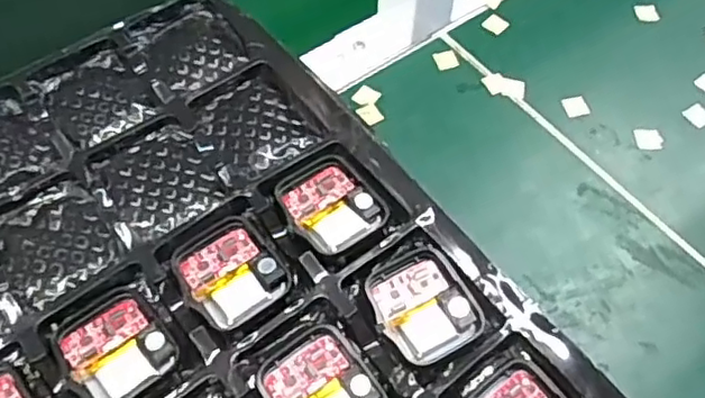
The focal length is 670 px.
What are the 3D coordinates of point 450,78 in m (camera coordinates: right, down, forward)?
(0.070, -0.086, 0.480)

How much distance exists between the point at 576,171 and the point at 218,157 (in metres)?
0.248

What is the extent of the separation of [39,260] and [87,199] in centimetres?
3.2

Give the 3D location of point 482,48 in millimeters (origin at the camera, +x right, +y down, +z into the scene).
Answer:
(95, -110, 493)

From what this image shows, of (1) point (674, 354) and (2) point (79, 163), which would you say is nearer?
(2) point (79, 163)

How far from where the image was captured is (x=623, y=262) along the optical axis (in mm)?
405

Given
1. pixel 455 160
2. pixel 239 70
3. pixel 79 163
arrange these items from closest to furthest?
pixel 79 163
pixel 239 70
pixel 455 160

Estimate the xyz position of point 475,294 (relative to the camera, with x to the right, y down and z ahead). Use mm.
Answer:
(48, 37, 265)

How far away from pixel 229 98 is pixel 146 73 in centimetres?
4.3

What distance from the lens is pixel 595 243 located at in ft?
1.359

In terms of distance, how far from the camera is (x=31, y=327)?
251 millimetres

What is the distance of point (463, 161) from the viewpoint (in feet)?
1.432

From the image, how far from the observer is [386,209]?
281 mm

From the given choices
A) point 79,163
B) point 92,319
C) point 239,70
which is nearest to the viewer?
point 92,319

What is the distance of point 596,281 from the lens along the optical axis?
0.399 m

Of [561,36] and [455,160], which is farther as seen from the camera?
[561,36]

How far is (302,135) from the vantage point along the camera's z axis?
31.0 centimetres

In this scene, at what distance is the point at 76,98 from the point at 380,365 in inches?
7.40

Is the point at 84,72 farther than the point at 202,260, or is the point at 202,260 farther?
the point at 84,72

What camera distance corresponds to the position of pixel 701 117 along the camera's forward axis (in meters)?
0.466

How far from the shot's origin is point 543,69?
0.484m

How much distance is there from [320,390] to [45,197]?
0.477ft
